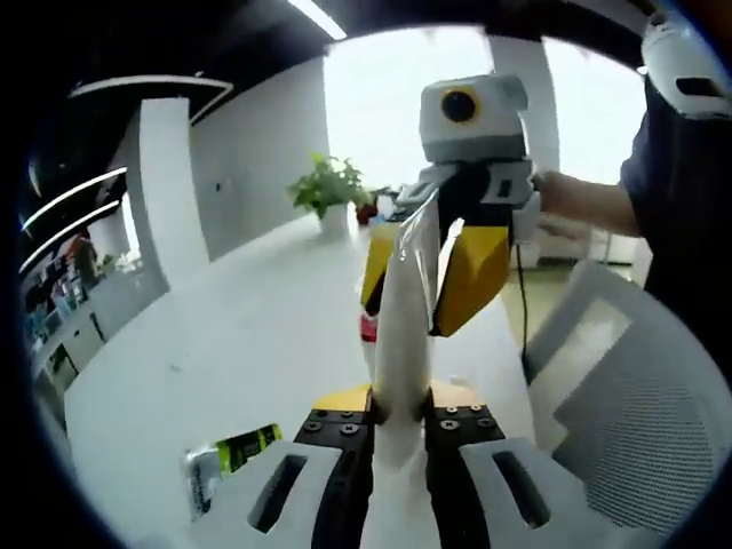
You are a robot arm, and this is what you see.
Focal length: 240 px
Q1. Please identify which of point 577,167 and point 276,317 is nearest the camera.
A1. Point 276,317 is closer to the camera.

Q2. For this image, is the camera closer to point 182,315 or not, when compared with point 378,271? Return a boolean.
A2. false

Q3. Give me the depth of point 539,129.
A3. Point 539,129 sits about 166.7 cm away.

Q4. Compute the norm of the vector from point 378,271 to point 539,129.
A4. That's roughly 258.8 cm.

